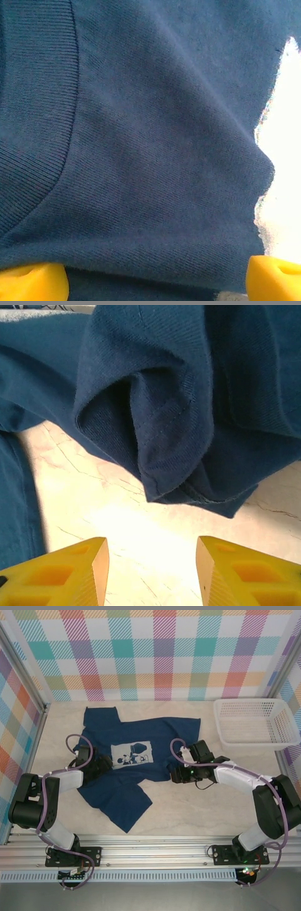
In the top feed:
Operator: Looking at the wrist camera feed, what's the up/down separation between the t-shirt at (163,168) and the gripper's pointing line?
Robot: 2.3 cm up
Operator: Operator question: how far should I jog the arm left/right and up/down to center on the ribbed collar at (43,93)?
Robot: 3.4 cm left, 5.2 cm up
Operator: Distance the end effector must still advance to draw even with the ribbed collar at (43,93)?
Robot: about 2.2 cm
Operator: How much reach is still needed along the approach axis to get level with the t-shirt at (163,168)?
Robot: about 2.7 cm
